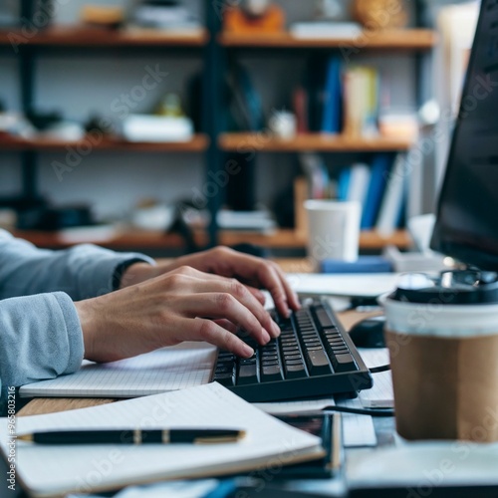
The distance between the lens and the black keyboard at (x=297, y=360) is 93 centimetres.
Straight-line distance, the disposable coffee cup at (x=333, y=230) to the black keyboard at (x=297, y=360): 68 centimetres.
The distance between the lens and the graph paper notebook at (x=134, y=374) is 96 centimetres.
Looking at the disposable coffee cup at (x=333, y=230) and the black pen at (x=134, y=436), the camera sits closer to the black pen.
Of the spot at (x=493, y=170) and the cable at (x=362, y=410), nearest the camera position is the cable at (x=362, y=410).
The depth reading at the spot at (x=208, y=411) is 81 centimetres.
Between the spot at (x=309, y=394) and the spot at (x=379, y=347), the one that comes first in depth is the spot at (x=309, y=394).
